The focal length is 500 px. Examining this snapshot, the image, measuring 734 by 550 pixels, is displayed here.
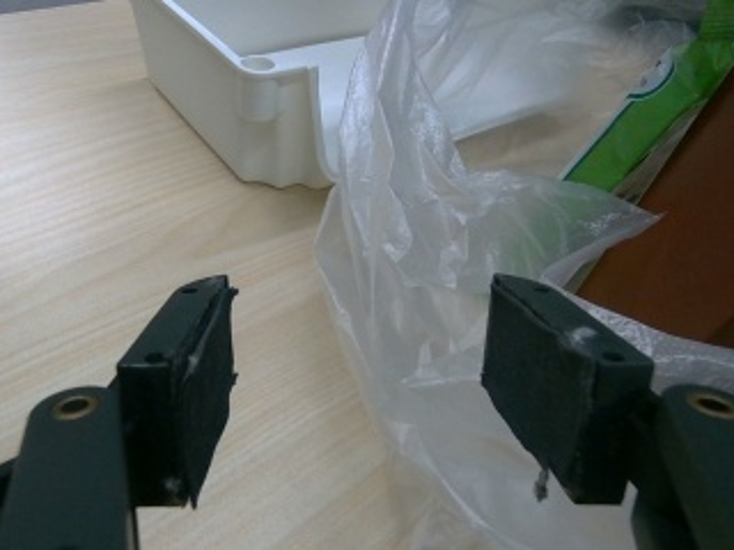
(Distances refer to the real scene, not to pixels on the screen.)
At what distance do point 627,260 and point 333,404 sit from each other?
12.0 cm

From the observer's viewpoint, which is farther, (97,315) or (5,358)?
(97,315)

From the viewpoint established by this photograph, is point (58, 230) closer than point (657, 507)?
No

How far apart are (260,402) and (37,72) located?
0.320m

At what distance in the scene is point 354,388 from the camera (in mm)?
205

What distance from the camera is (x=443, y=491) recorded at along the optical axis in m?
0.177

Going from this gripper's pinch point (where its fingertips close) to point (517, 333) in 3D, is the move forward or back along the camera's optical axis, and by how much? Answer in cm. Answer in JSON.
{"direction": "back", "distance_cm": 2.3}

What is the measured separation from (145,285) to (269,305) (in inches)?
2.33

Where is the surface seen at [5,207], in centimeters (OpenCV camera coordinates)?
(-19.1, -3.6, 24.3)

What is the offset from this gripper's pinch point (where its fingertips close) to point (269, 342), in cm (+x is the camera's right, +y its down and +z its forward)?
(-4.2, 2.3, 10.1)

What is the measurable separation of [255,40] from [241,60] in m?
0.201

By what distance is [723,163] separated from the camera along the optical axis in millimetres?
147

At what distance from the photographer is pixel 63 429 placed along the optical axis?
0.194 feet

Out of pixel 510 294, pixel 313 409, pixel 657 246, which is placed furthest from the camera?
pixel 313 409

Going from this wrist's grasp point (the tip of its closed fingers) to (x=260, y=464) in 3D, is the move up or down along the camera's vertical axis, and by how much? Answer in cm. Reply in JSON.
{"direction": "down", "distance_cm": 6.2}

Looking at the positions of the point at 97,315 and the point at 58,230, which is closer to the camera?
the point at 97,315

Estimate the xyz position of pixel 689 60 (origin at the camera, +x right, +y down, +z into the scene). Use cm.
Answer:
(9.3, -6.2, 15.3)

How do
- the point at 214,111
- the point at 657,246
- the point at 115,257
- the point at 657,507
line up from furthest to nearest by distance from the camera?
the point at 214,111
the point at 115,257
the point at 657,246
the point at 657,507

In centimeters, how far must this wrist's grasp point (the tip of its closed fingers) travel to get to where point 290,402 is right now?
9.9

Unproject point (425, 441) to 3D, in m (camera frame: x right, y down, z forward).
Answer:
(0.020, 0.059, 0.179)

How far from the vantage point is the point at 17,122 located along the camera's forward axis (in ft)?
0.971

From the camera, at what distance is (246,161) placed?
10.47 inches

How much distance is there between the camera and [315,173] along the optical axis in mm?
274

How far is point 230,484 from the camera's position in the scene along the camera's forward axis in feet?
0.558

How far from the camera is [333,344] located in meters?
0.219

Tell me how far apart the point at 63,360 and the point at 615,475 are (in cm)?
19.7

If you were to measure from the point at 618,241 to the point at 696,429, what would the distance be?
12.5 cm
